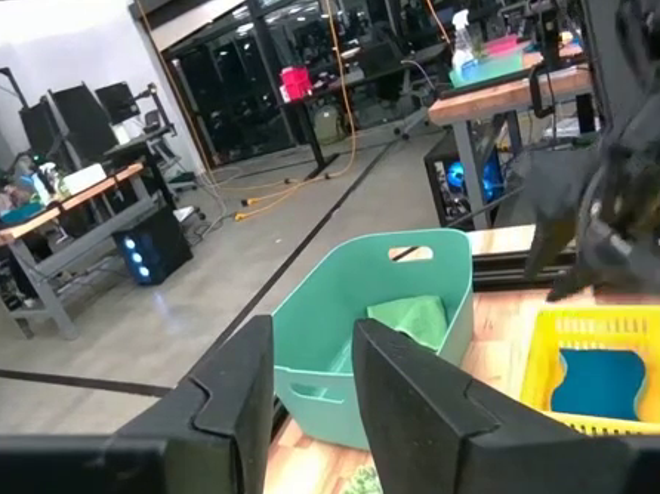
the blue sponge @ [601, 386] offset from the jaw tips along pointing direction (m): 0.271
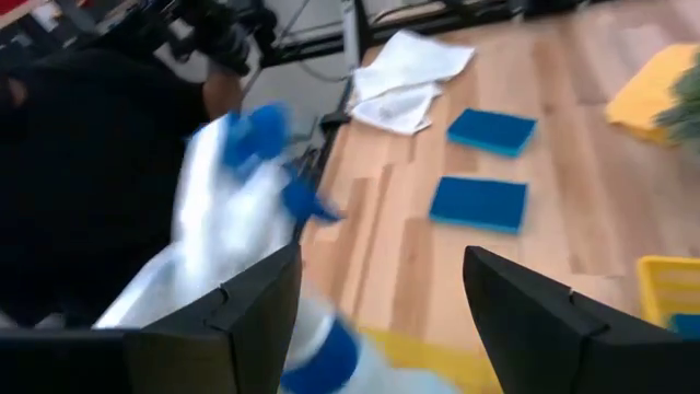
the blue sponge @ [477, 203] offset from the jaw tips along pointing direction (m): 0.302
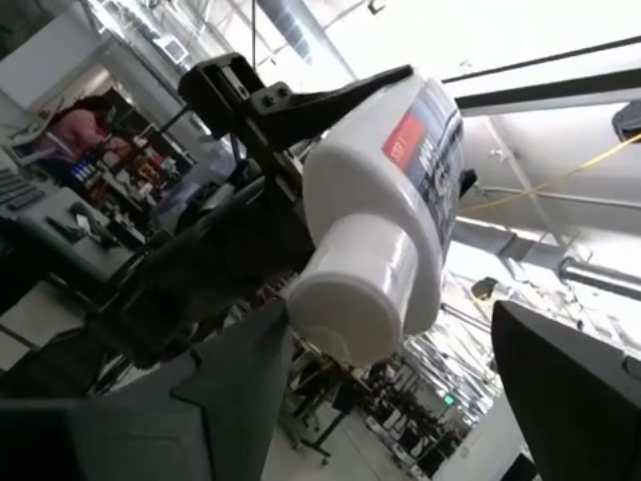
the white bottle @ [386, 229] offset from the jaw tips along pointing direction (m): 0.010
